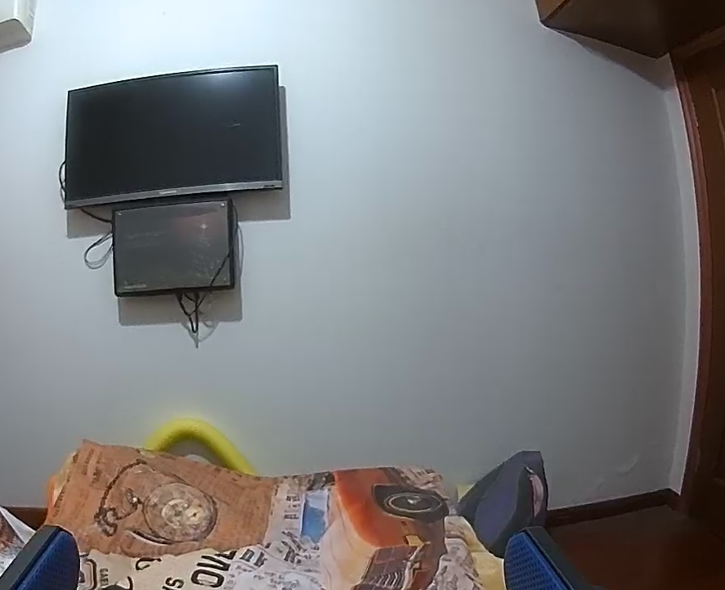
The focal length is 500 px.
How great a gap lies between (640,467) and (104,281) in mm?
2246

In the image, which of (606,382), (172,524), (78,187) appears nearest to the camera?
(172,524)

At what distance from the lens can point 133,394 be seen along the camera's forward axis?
153.5 centimetres

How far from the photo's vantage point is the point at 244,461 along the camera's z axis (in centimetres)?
159.1

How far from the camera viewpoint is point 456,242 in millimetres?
1718

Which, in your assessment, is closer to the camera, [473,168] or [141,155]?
[141,155]

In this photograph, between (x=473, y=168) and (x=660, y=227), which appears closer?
(x=473, y=168)

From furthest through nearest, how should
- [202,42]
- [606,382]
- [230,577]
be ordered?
[606,382], [202,42], [230,577]

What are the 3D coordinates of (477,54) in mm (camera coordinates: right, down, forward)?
(458, -926, 1746)

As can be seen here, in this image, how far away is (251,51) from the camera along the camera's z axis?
160.9 centimetres

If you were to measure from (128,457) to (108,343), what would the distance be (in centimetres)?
80.8

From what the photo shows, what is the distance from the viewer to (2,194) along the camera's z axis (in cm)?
145.3

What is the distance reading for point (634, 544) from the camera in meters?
1.61

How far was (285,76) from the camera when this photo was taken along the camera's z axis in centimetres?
162.9

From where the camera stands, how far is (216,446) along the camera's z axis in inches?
60.91

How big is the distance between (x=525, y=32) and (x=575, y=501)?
188.6 centimetres

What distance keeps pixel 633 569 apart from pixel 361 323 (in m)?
1.34

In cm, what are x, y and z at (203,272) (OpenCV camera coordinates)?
(-48.6, -7.9, 150.9)

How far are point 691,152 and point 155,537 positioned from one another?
7.695 feet

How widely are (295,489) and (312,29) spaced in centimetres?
151.8

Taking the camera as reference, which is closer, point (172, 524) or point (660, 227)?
point (172, 524)

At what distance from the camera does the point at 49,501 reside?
0.76 metres

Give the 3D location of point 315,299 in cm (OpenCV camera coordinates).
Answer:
(-15.3, 1.3, 163.7)
